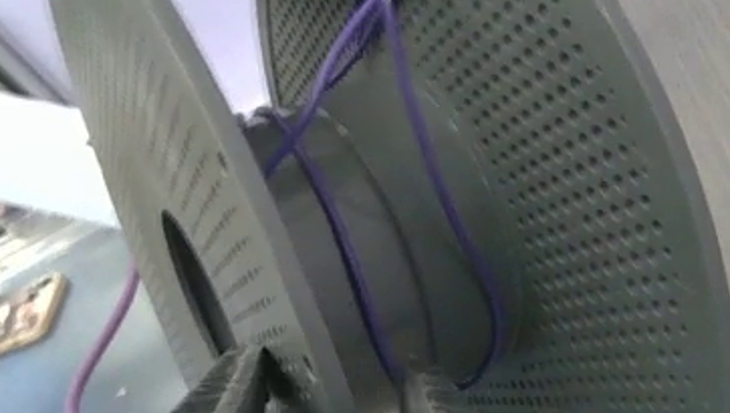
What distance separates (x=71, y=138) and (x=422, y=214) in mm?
348

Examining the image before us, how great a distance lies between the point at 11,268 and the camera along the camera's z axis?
0.895 m

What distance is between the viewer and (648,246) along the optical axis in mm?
149

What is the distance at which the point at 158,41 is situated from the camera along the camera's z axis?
0.422 feet

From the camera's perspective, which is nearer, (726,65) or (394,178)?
(394,178)

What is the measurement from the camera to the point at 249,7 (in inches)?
30.01

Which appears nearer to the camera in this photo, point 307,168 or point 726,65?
point 307,168

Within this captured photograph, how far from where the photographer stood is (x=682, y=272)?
0.470 ft

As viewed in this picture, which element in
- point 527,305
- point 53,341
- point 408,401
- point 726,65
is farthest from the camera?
point 53,341

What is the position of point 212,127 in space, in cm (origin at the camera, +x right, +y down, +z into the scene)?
(-2.1, -1.1, 12.1)

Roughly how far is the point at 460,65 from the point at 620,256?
0.051m

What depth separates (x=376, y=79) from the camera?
0.631 ft

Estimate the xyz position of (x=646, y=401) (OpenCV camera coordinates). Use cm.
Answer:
(5.3, 3.7, 16.2)

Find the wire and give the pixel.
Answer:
(408,93)

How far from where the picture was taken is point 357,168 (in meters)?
0.187

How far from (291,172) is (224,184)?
56mm

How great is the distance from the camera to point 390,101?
19.0cm

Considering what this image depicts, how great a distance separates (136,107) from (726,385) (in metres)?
0.113
